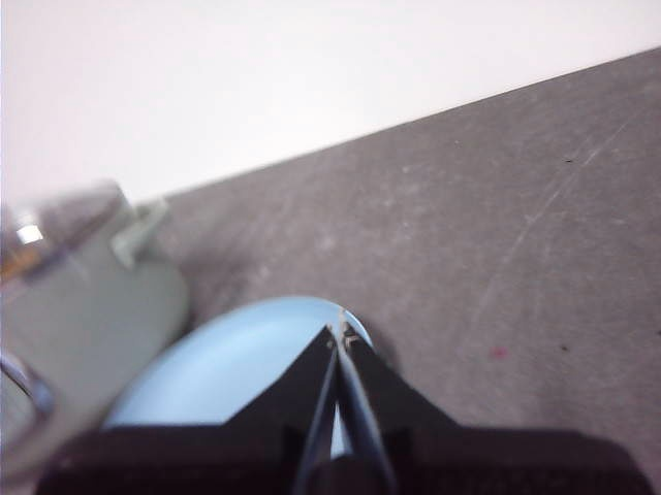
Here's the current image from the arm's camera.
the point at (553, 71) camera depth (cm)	67.3
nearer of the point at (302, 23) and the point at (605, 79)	point at (605, 79)
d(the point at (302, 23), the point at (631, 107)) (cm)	44.9
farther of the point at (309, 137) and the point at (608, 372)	point at (309, 137)
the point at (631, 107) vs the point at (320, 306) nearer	point at (320, 306)
